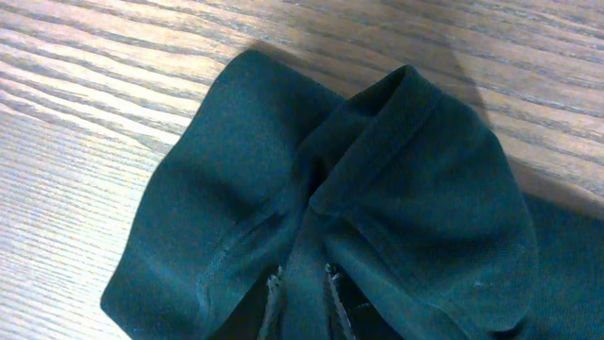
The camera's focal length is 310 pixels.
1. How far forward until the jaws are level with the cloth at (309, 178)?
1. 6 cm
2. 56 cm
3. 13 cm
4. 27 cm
1
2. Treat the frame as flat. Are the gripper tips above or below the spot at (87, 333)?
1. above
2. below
1
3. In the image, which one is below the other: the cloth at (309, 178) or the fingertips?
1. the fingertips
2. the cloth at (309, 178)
1
